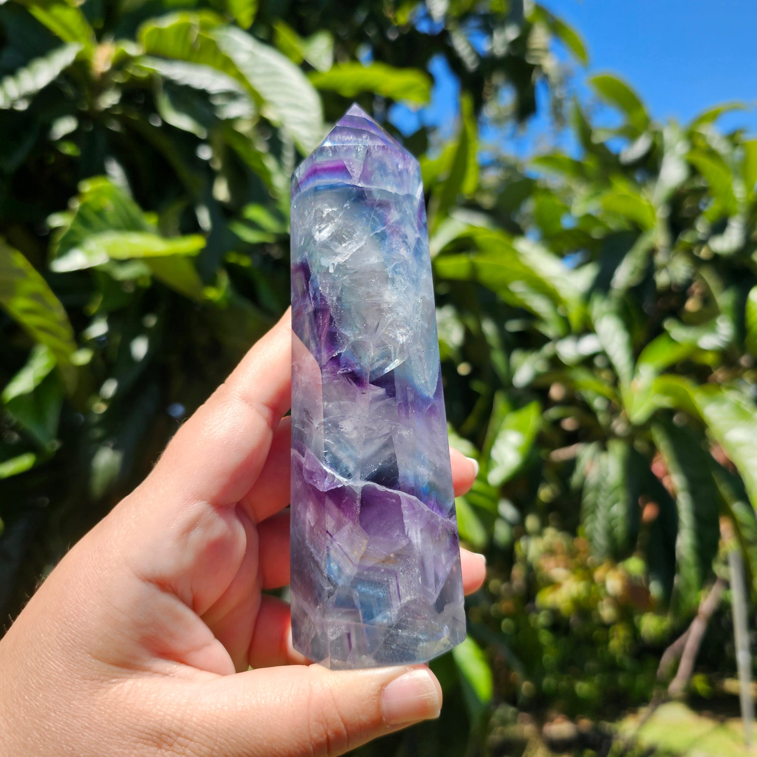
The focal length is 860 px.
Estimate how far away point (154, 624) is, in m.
0.199
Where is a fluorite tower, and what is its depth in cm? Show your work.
Pixel: (367, 412)
Edges: (356, 105), (378, 661)
Span in the image = sqrt((378 - 356)**2 + (661 - 105)**2) = 556 px
Physical span ~ 12.8 cm
Depth = focal length * physical span / span in the image = 860 * 12.8 / 556 = 19.8 cm
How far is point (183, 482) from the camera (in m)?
0.208
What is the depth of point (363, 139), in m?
0.205
